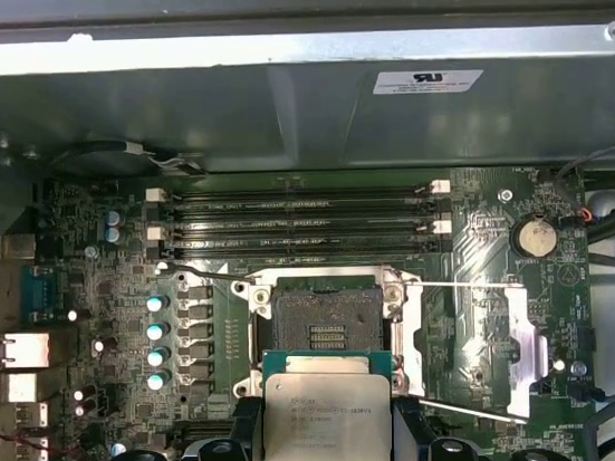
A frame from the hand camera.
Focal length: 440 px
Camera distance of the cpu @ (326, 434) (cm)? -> Roughly 14.9 centimetres.
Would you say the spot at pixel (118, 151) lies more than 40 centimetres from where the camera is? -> no
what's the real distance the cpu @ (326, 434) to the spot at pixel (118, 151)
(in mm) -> Just about 147 millimetres.
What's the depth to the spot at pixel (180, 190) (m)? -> Approximately 0.243 metres.
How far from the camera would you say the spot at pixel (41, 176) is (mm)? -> Somewhere near 206 millimetres.
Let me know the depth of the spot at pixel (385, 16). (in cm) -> 9.7 centimetres.
